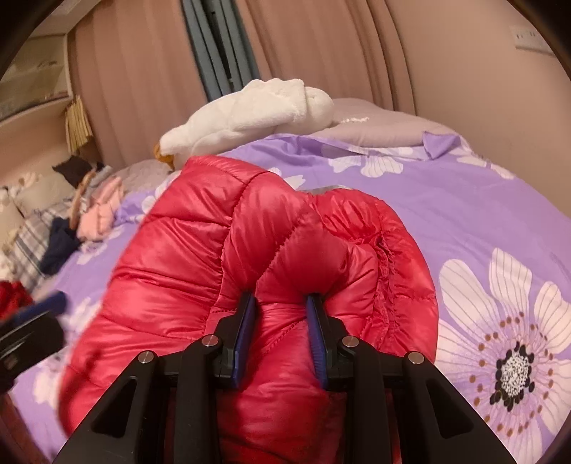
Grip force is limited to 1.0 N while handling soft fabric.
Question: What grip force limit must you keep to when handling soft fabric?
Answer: 1.0 N

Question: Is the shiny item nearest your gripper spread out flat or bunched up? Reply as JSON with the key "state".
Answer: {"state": "bunched up"}

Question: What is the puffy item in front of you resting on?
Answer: the purple floral bed cover

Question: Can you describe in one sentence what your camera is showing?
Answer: A shiny red puffy garment sits bunched up on a bed with a purple floral cover, with a fluffy white item and curtains behind it and black gripper parts at the edges.

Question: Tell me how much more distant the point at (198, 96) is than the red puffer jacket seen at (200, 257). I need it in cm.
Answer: Close to 95 cm.

